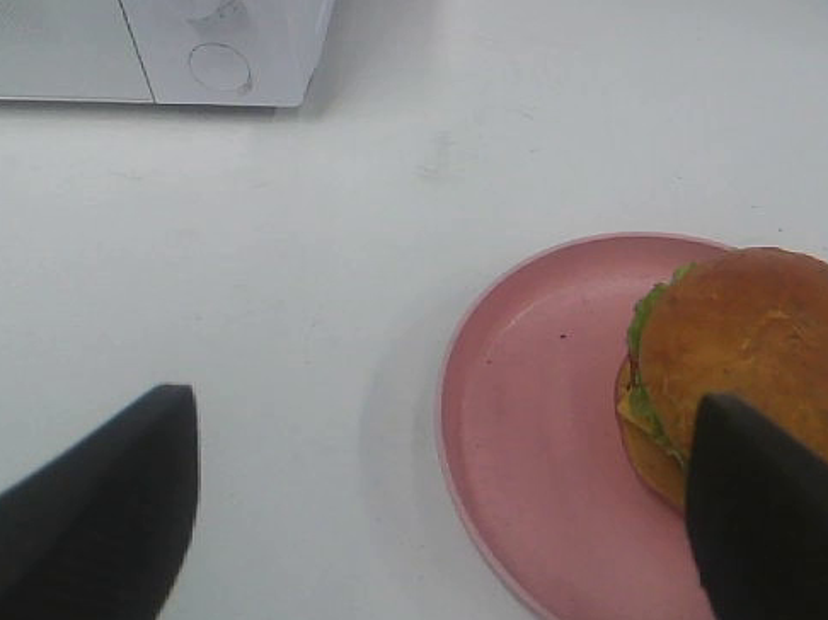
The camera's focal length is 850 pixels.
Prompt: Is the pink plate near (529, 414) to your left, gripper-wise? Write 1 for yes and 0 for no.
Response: 0

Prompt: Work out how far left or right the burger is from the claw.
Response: 0.113m to the right

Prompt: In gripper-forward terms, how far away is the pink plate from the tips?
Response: 0.234m

